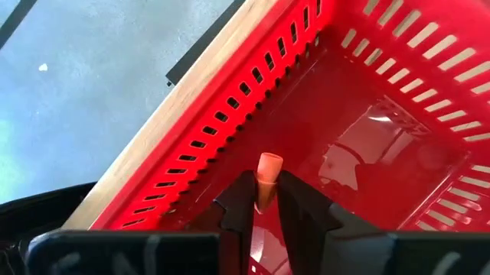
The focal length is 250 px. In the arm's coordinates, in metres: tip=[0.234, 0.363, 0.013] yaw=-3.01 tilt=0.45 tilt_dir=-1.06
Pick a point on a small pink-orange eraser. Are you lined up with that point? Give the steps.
Small pink-orange eraser: pixel (267, 176)
Spot straight below the gripper: (269, 182)
Gap right in the image ≈ 0.001 m
Gap up in the image ≈ 0.004 m
Image right, in the arm's axes = (cos(yaw), sin(yaw)) = (cos(-3.01), sin(-3.01)) = (-0.991, -0.131)
Image up, in the arm's axes = (-sin(yaw), cos(yaw)) = (0.131, -0.991)
Move = gap right * image right + gap up * image up = 0.001 * (-0.991, -0.131) + 0.004 * (0.131, -0.991) = (0.000, -0.004) m
Goal = tip + move = (0.234, 0.363) + (0.000, -0.004) = (0.234, 0.359) m
Distance to move = sqrt(0.000^2 + (-0.004)^2) = 0.004 m
Lined up (within 0.02 m)? 0.004 < 0.02, so yes
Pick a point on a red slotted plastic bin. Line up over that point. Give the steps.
Red slotted plastic bin: pixel (367, 114)
Spot straight below the gripper: (269, 182)
Gap right in the image ≈ 0.048 m
Gap up in the image ≈ 0.032 m
Image right, in the arm's axes = (cos(yaw), sin(yaw)) = (cos(-3.01), sin(-3.01)) = (-0.991, -0.131)
Image up, in the arm's axes = (-sin(yaw), cos(yaw)) = (0.131, -0.991)
Move = gap right * image right + gap up * image up = 0.048 * (-0.991, -0.131) + 0.032 * (0.131, -0.991) = (-0.043, -0.038) m
Goal = tip + move = (0.234, 0.363) + (-0.043, -0.038) = (0.191, 0.325) m
Distance to move = sqrt((-0.043)^2 + (-0.038)^2) = 0.057 m
Already lined up (within 0.02 m)? 0.057 >= 0.02, so no
